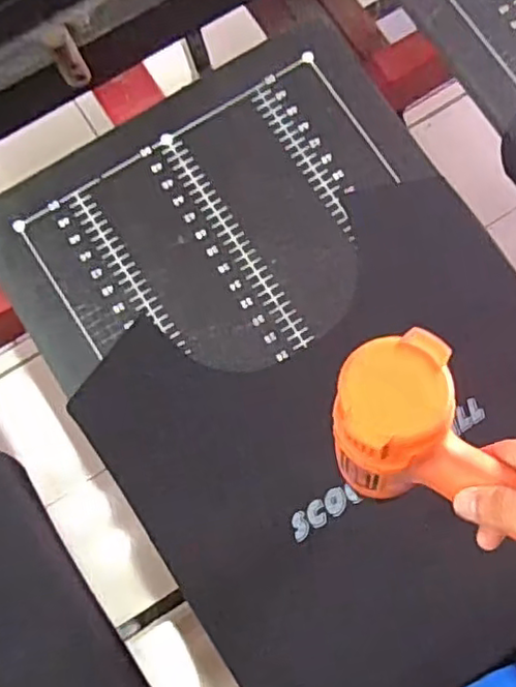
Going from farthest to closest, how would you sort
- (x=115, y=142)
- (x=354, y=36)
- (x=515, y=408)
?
(x=354, y=36) > (x=115, y=142) > (x=515, y=408)

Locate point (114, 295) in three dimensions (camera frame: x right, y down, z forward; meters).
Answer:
(-0.127, -0.039, 0.650)

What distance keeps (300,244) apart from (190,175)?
12.5 cm

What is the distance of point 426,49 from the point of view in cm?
73.7

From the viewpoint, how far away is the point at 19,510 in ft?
1.982

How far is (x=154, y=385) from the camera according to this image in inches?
24.10

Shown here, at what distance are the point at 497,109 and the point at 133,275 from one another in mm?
381

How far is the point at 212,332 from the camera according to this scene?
0.627 m

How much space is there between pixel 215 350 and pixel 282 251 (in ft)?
0.367

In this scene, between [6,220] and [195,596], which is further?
[6,220]

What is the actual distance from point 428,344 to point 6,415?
4.618 ft

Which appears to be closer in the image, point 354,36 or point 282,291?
point 282,291

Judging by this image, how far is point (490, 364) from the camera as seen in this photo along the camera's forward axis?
574mm

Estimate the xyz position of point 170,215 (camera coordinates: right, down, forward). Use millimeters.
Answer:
(-77, -114, 666)

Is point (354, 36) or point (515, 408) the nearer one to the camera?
point (515, 408)

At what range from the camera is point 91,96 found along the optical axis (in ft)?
2.475

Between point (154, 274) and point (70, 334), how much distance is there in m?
0.101

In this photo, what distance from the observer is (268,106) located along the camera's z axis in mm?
685

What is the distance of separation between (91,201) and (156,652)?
36.45 inches

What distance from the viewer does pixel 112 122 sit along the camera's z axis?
0.748 meters

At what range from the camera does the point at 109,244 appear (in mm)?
668

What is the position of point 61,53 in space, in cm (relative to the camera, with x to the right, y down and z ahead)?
(-17.0, -25.5, 68.0)

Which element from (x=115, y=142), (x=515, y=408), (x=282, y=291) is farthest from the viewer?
(x=115, y=142)
